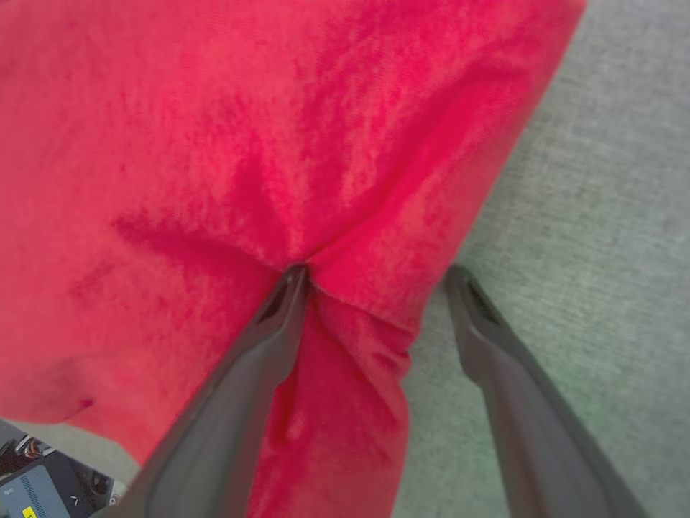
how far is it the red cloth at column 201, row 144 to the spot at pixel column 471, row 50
Measured in 3D, the distance from the red cloth at column 201, row 144 to the spot at pixel column 471, row 50 is 7.5 centimeters.

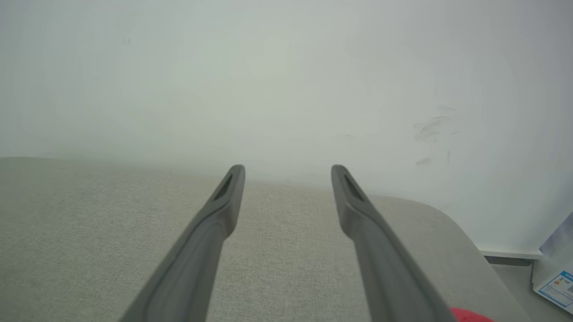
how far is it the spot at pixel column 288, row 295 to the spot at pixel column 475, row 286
Measured in 3D, the distance from the spot at pixel column 288, row 295 to the spot at pixel column 475, row 286 is 27.0 centimeters.

